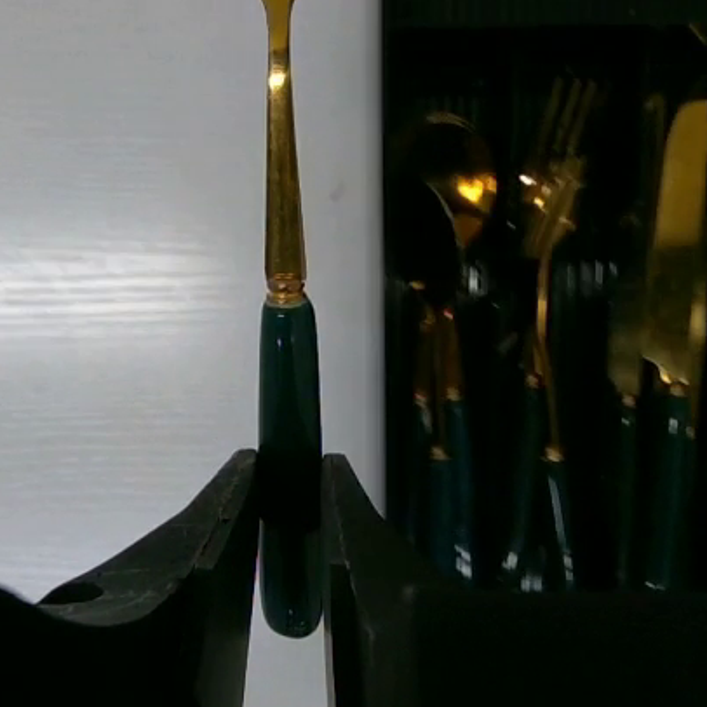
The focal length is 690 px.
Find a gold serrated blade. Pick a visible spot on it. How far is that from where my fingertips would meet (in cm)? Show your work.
Where the fingertips would meet: at (289, 467), depth ≈ 14.9 cm
Gold serrated blade: at (674, 333), depth ≈ 25.5 cm
Forward = object depth - fingertip depth = 25.5 - 14.9 = 10.6 cm
Right of the fingertips ≈ 14.0 cm
Down from the fingertips ≈ -3.7 cm
Distance = √(forward² + right² + down²) = √(10.6² + 14.0² + (-3.7)²) = 17.9 cm
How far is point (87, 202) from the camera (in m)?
0.26
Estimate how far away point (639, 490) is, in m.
0.26
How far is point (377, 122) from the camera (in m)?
0.25
